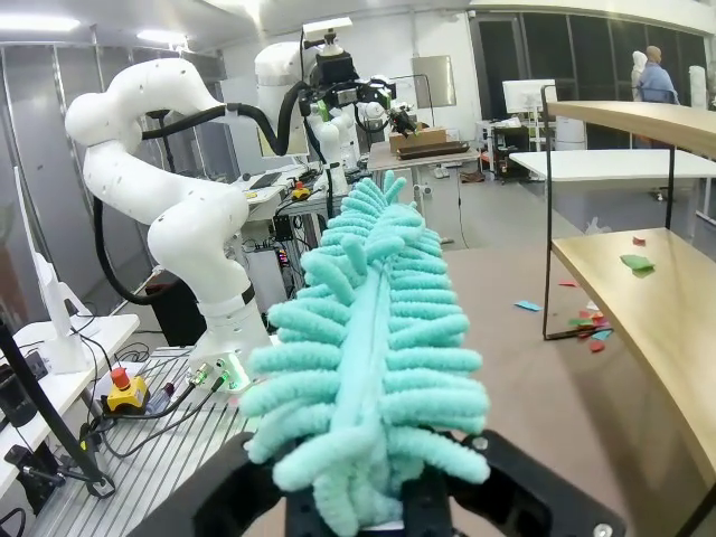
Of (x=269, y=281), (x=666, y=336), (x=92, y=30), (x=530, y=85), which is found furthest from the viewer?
(x=530, y=85)

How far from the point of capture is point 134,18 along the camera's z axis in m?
2.903

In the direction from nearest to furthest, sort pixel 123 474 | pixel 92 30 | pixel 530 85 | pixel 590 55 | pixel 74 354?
1. pixel 123 474
2. pixel 74 354
3. pixel 92 30
4. pixel 530 85
5. pixel 590 55

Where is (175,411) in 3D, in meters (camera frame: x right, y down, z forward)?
(-0.380, 0.271, 0.748)

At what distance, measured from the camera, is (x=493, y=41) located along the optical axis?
5269mm

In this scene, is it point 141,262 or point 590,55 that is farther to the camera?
point 590,55

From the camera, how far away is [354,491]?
0.079 meters

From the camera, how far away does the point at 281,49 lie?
0.659 m

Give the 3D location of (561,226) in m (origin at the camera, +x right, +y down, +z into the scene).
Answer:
(1.685, -0.449, 3.030)

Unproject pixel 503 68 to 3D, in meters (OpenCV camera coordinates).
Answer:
(2.313, -3.357, 5.477)

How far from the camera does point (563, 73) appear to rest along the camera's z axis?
5464 millimetres

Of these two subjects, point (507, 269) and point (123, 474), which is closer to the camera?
point (123, 474)

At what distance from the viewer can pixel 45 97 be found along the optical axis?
2482mm

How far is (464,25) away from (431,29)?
54.0 cm

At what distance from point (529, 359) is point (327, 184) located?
1.758m

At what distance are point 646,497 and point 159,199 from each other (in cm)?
83.9

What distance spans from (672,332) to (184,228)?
0.681 meters

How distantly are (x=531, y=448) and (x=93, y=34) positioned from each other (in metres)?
4.469

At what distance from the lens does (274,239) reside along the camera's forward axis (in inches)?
95.18

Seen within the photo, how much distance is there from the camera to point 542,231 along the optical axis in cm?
317.3

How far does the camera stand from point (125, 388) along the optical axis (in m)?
0.754

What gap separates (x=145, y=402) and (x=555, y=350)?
81.2 centimetres

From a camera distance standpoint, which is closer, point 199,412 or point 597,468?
point 597,468
